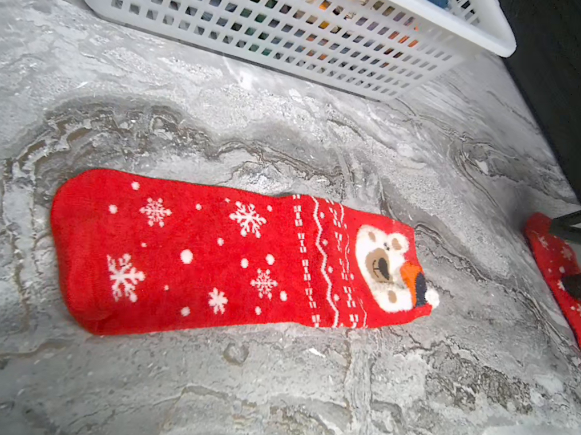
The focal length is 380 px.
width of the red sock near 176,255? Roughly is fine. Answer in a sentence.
I'd estimate 80 mm.

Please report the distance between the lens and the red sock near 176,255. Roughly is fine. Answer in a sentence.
That's 205 mm.

